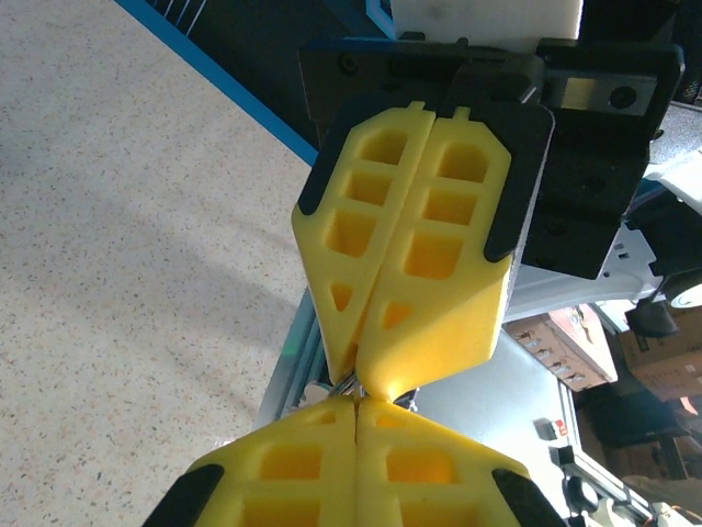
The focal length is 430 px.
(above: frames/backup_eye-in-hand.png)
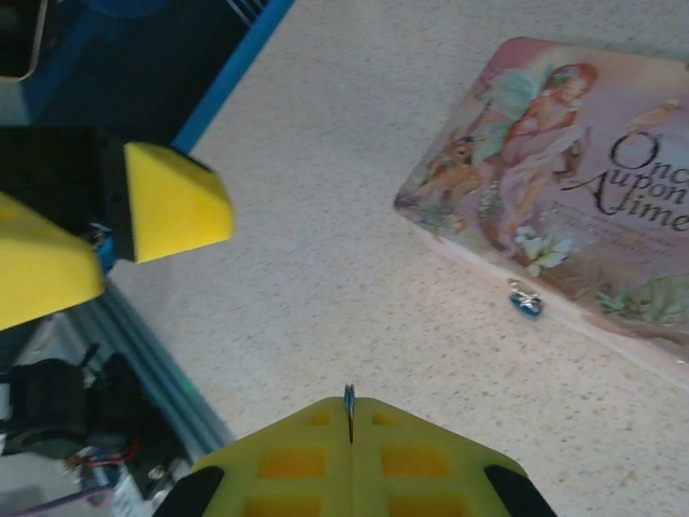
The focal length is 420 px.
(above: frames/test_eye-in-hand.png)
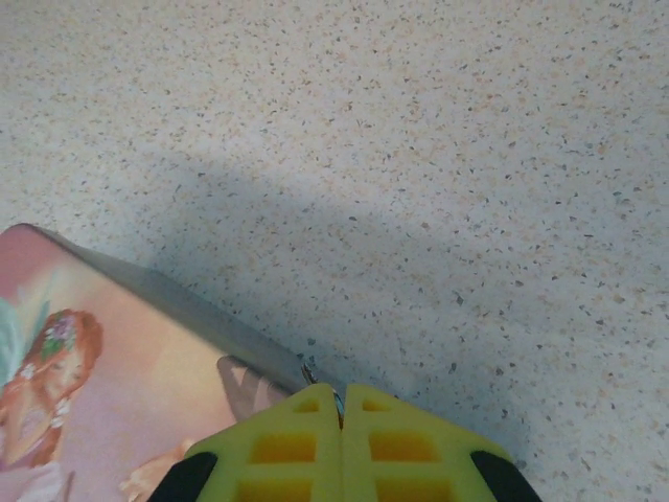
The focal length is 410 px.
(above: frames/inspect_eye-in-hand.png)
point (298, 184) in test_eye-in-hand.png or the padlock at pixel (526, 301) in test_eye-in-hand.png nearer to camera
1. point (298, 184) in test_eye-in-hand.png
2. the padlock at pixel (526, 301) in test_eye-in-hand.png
2
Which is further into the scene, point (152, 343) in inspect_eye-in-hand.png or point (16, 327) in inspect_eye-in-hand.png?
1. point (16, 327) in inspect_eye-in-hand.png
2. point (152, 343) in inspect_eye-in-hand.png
1
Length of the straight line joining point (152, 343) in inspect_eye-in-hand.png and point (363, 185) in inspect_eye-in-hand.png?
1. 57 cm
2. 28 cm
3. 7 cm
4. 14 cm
4
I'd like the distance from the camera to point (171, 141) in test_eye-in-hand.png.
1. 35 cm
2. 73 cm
2
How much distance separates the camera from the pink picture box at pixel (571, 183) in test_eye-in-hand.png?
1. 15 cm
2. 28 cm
2
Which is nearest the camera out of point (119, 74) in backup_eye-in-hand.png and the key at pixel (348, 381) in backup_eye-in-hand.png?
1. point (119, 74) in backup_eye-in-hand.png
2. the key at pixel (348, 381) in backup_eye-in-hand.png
2
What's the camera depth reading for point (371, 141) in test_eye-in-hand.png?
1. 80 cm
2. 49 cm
2
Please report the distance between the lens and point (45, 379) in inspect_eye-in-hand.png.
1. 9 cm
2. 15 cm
2
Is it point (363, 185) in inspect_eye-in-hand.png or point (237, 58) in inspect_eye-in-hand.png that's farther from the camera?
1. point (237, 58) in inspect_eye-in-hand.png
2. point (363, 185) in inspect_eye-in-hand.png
1
